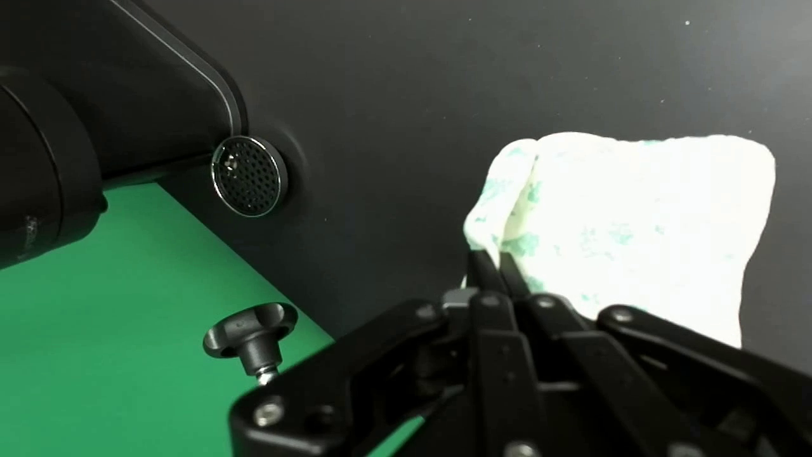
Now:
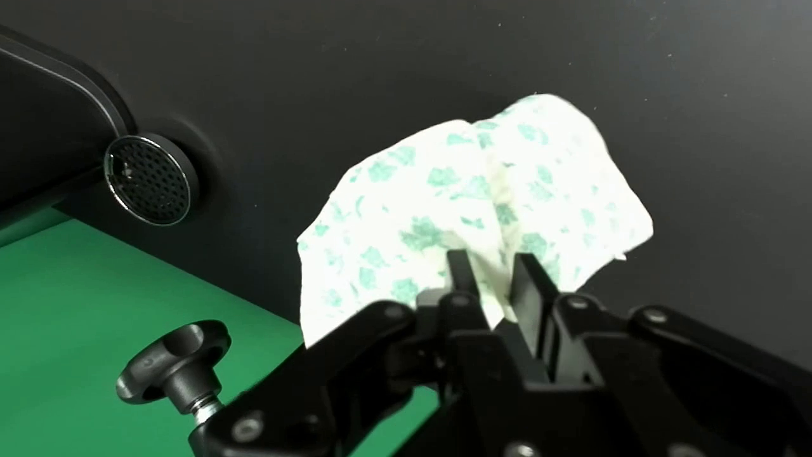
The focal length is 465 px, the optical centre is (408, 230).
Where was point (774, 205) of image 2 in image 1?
[767, 334]
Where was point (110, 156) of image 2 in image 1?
[222, 148]
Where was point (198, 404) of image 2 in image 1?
[262, 369]
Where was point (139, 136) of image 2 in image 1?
[252, 138]
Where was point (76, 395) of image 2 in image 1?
[108, 342]
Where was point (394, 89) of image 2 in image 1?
[475, 157]
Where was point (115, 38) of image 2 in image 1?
[258, 57]
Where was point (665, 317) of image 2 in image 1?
on the gripper
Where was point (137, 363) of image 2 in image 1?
[230, 322]
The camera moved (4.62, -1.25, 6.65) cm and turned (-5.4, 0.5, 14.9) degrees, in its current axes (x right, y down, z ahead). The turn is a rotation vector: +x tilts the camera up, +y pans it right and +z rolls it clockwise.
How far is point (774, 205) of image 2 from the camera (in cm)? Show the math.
In image 1: (767, 334)
Lens distortion: small
Corrected for the turn = (767, 334) rotated by (5.4, -0.5, -14.9) degrees = (767, 195)
Disparity in y = 195 - 205 = -10 px
Pixels from centre = 195 - 230 = -35 px
Depth = (focal length * move down - pixels from centre * move ahead) / disparity = (465 * (-1.25) - (-35) * 6.65) / (-10) = (-581.25 - (-232.75)) / (-10) = -348.5 / (-10) = 34.9 cm
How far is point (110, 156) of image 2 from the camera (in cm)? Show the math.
In image 1: (222, 148)
Lens distortion: small
Corrected for the turn = (222, 148) rotated by (5.4, -0.5, -14.9) degrees = (193, 155)
Disparity in x = 193 - 110 = 83 px
Pixels from centre = 193 - 408 = -215 px
Depth = (focal length * move right - pixels from centre * move ahead) / disparity = (465 * 4.62 - (-215) * 6.65) / 83 = (2148.3 - (-1429.75)) / 83 = 3578.05 / 83 = 43.1 cm
